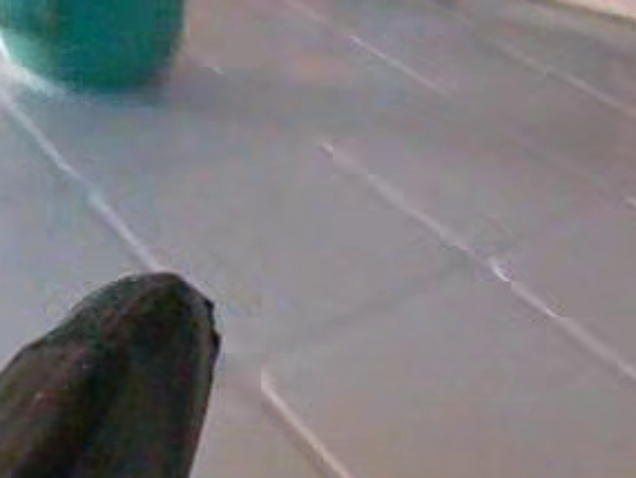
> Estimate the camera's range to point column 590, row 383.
255 millimetres
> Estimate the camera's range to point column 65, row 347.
81 millimetres
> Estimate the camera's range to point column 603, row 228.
350 millimetres
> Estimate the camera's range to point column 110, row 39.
369 millimetres
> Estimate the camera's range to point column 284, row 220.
312 millimetres
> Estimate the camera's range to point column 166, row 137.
354 millimetres
